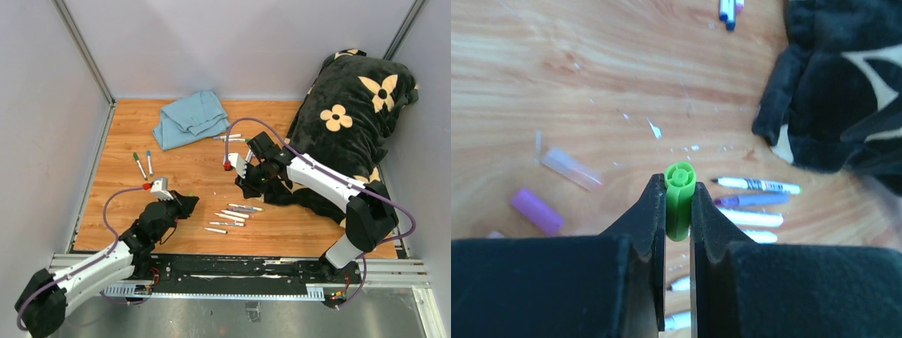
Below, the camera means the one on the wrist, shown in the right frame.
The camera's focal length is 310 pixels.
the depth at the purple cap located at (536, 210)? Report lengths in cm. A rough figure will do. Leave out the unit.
18
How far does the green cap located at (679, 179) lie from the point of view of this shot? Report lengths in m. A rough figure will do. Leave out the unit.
0.12
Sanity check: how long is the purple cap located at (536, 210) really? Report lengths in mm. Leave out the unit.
32
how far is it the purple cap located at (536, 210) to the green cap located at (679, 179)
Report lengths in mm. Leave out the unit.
103
